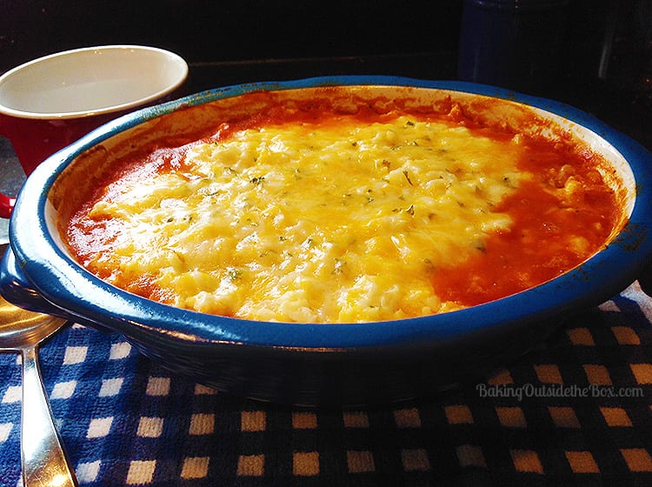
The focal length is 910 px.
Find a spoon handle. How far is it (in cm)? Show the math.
Location: (40, 431)
Endpoints: (24, 348), (49, 485)
Span in pixels = √((49 - 24)² + (485 - 348)²) = 139 px
True span ≈ 5.2 cm
Depth = focal length · true span / span in pixels = 910 · 5.2 / 139 = 34.0 cm
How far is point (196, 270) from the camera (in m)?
0.363
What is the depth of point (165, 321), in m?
0.304
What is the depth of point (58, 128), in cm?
45.0
